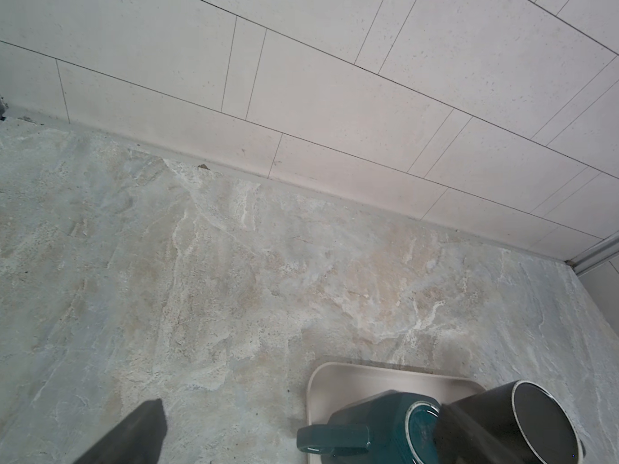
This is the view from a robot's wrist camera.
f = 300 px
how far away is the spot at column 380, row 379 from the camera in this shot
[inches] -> It's roughly 14.4in from the lens.
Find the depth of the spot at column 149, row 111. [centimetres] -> It's 44.5cm away.
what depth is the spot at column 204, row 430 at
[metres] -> 0.270m, roughly.
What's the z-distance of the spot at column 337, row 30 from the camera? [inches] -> Somewhere near 15.4in.
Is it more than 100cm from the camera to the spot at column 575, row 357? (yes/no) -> no
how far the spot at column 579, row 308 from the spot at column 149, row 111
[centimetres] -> Around 88.8cm.
